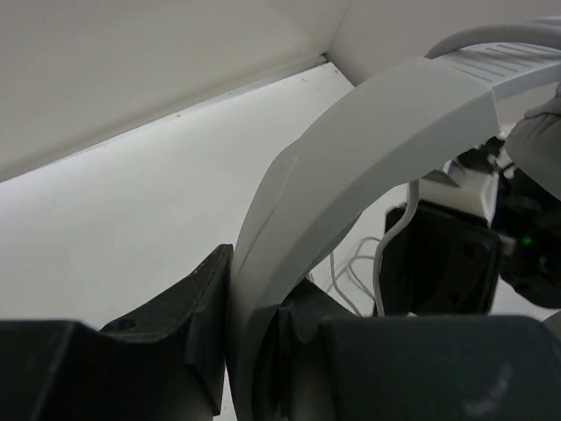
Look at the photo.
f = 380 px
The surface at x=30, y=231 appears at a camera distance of 56.8 cm.
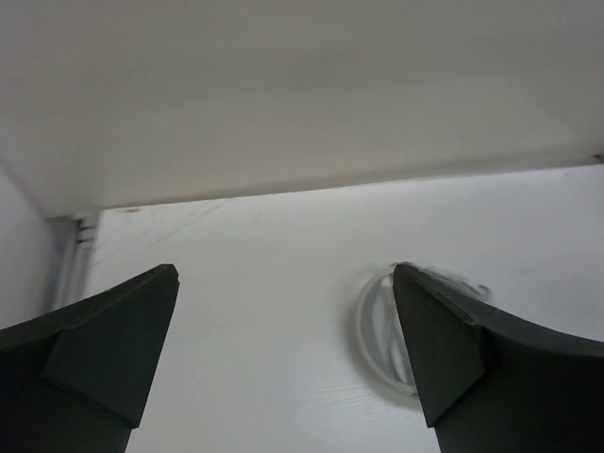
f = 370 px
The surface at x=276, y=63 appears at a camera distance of 53.3 cm.
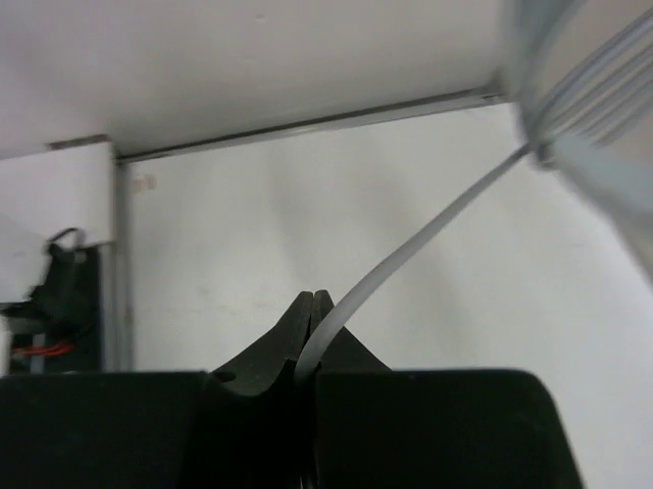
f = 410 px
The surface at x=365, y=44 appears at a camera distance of 65.6 cm.
